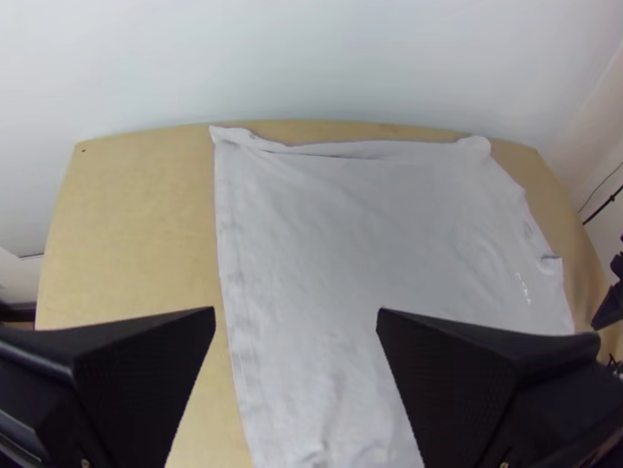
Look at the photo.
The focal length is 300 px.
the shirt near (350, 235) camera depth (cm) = 40
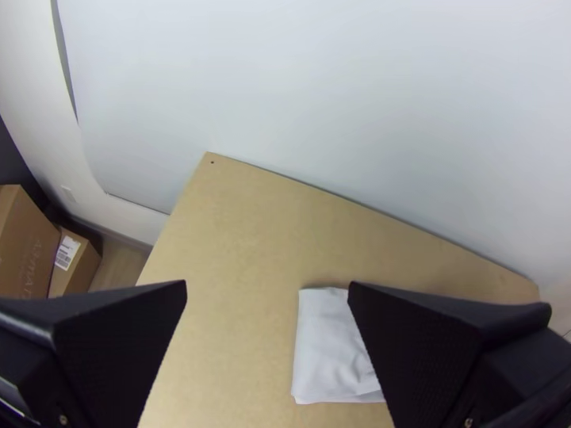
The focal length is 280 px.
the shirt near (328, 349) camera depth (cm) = 38
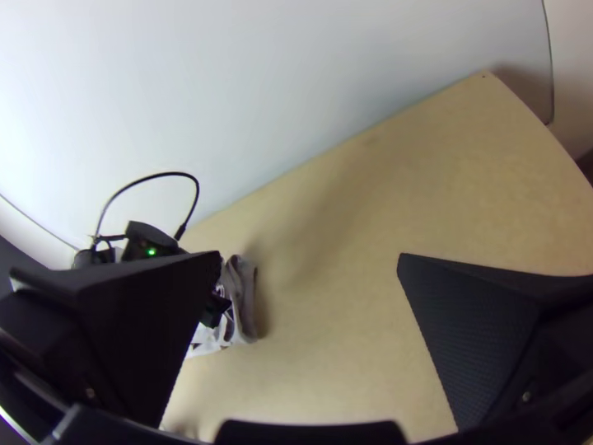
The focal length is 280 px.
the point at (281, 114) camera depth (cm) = 57
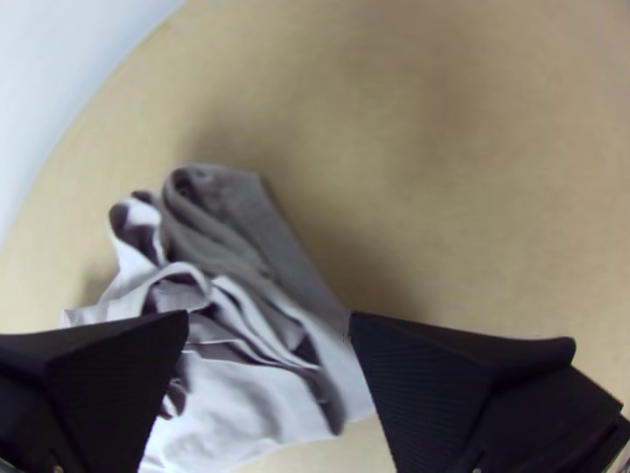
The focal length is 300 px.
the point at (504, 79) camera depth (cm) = 17
